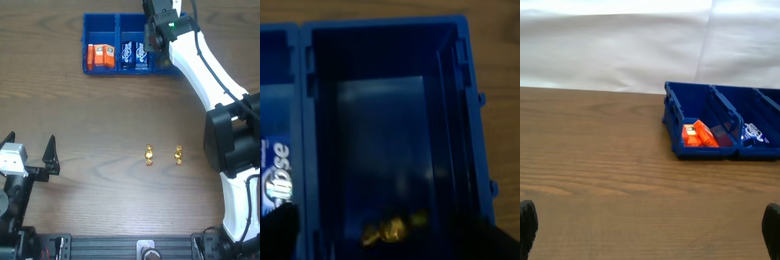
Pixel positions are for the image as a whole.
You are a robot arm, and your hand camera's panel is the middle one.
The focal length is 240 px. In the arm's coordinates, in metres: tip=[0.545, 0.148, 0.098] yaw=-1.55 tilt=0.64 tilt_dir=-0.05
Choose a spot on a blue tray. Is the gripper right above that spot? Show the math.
Blue tray: at (303, 108)
Where the gripper would land: (372, 185)
Gap right in the picture ≈ -0.040 m
Gap up in the picture ≈ 0.047 m
Picture right, in the arm's axes = (cos(yaw), sin(yaw)) = (cos(-1.55), sin(-1.55)) = (0.021, -1.000)
Picture up, in the arm's axes = (-sin(yaw), cos(yaw)) = (1.000, 0.021)
Move = gap right · picture right + gap up · picture up = -0.040 · (0.021, -1.000) + 0.047 · (1.000, 0.021) = (0.046, 0.041) m
Target = tip + move = (0.545, 0.148) + (0.046, 0.041) = (0.591, 0.189) m
Length of the move = √(0.046² + 0.041²) = 0.062 m
Lined up (within 0.02 m)? 0.062 ≥ 0.02, so no
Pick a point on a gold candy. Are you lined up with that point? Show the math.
Gold candy: at (393, 228)
Where the gripper would land: (372, 185)
Gap right in the picture ≈ 0.017 m
Gap up in the picture ≈ -0.030 m
Picture right, in the arm's axes = (cos(yaw), sin(yaw)) = (cos(-1.55), sin(-1.55)) = (0.021, -1.000)
Picture up, in the arm's axes = (-sin(yaw), cos(yaw)) = (1.000, 0.021)
Move = gap right · picture right + gap up · picture up = 0.017 · (0.021, -1.000) + (-0.030) · (1.000, 0.021) = (-0.030, -0.018) m
Target = tip + move = (0.545, 0.148) + (-0.030, -0.018) = (0.515, 0.130) m
Length of the move = √((-0.030)² + (-0.018)²) = 0.035 m
Lined up (within 0.02 m)? 0.035 ≥ 0.02, so no
